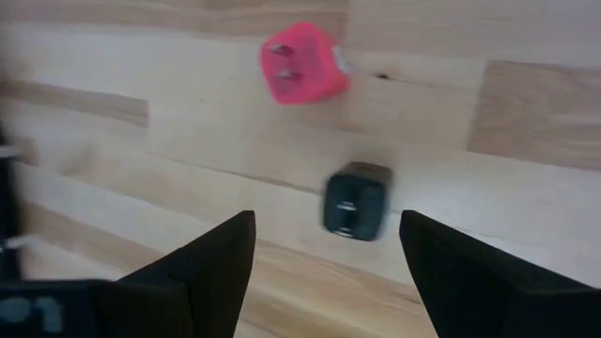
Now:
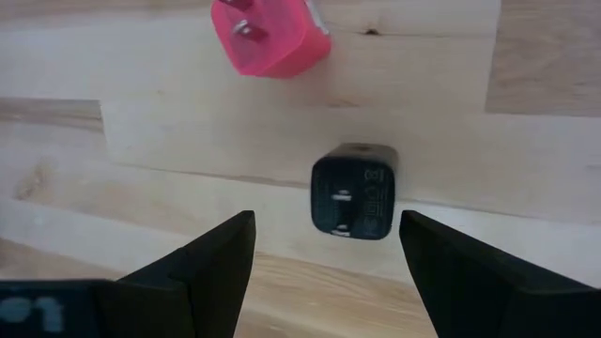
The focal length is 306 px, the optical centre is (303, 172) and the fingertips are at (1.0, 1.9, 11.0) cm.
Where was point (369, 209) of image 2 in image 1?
[367, 218]
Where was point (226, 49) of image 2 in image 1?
[269, 83]
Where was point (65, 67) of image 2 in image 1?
[120, 68]
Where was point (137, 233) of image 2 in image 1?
[166, 215]
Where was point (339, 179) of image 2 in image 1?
[348, 193]
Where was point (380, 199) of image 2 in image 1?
[376, 211]
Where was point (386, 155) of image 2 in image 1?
[383, 176]
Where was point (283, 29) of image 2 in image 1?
[315, 74]
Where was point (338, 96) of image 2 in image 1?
[350, 123]
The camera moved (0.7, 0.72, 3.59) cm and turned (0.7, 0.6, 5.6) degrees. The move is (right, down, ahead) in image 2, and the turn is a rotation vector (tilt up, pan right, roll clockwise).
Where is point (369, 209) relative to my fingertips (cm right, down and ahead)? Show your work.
In image 1: (367, 218)
Lens distortion: small
Corrected for the turn = (367, 218) rotated by (-0.7, -0.6, -5.6) degrees = (368, 215)
Shift in y = 215 − 209 = 6 px, too small to triangulate
Depth ≈ 11.4 cm
Right of the camera = (x − centre x) × depth / focal length = (369 − 303) × 11.4 / 306 = 2.5 cm
Down from the camera = (y − centre y) × depth / focal length = (209 − 172) × 11.4 / 306 = 1.4 cm
From the fingertips = (right, down, depth) − fingertips = (2.5, 1.4, 11.4) − (1.0, 1.9, 11.0) = (1.5, -0.5, 0.4) cm
Is that point where the fingertips would close? maybe
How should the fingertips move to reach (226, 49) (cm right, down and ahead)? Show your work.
In image 1: (269, 83)
Lens distortion: small
Corrected for the turn = (269, 83) rotated by (-0.7, -0.6, -5.6) degrees = (258, 91)
Shift in y = 91 − 49 = 42 px
Pixels from centre = 91 − 172 = -81 px
Depth = (focal length × move down − pixels from centre × move ahead) / shift = (306 × 0.72 − (-81) × 3.59) / 42 = (220.32 − (-290.79)) / 42 = 511.11 / 42 = 12.2 cm
Right of the camera = (x − centre x) × depth / focal length = (226 − 303) × 12.2 / 306 = -3.1 cm
Down from the camera = (y − centre y) × depth / focal length = (49 − 172) × 12.2 / 306 = -4.9 cm
From the fingertips = (right, down, depth) − fingertips = (-3.1, -4.9, 12.2) − (1.0, 1.9, 11.0) = (-4.1, -6.8, 1.2) cm
Is that point where the fingertips would close? no
